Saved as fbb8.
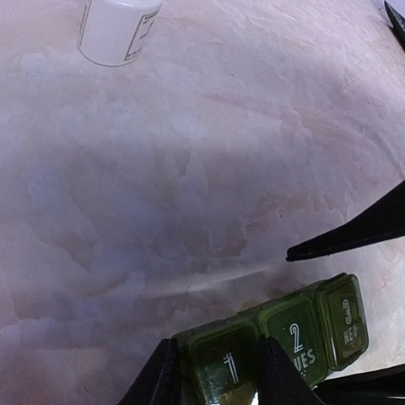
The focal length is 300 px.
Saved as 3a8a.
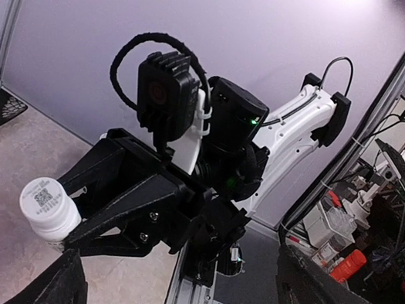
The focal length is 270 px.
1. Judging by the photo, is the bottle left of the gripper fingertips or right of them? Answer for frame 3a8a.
left
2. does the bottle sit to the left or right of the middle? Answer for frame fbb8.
left
